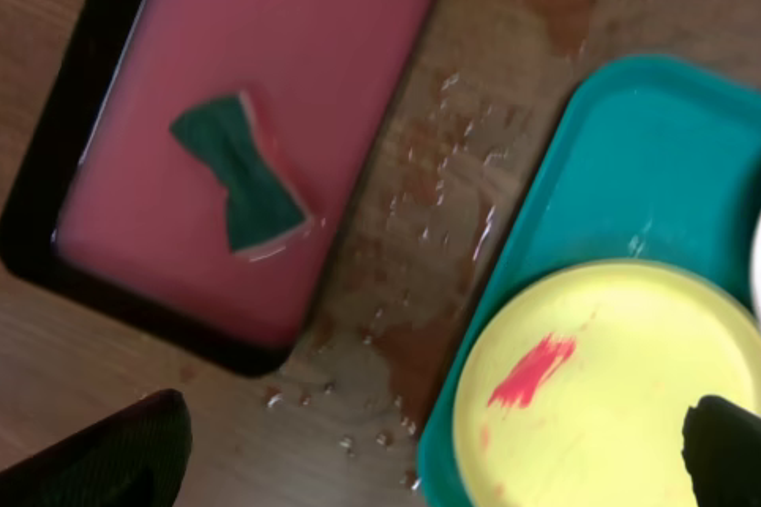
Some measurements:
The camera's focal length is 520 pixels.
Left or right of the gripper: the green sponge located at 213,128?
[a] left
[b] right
a
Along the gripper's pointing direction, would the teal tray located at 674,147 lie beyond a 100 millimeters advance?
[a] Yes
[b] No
a
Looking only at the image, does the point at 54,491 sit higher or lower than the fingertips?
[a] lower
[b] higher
a
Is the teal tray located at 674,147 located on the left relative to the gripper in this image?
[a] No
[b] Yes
a
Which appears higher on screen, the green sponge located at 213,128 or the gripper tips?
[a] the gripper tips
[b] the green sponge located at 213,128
b
